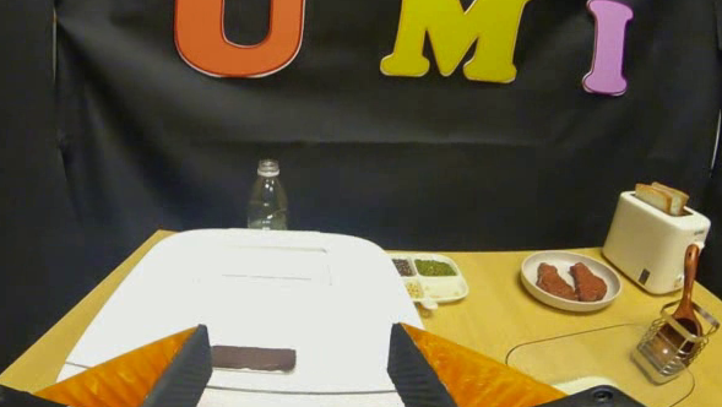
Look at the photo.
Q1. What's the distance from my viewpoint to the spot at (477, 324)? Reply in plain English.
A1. 51.0 centimetres or so.

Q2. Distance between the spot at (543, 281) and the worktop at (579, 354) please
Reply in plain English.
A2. The distance is about 18.3 centimetres.

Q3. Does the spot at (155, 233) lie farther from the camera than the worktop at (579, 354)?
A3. yep

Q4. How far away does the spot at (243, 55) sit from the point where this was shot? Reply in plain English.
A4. Depth: 67.2 centimetres.

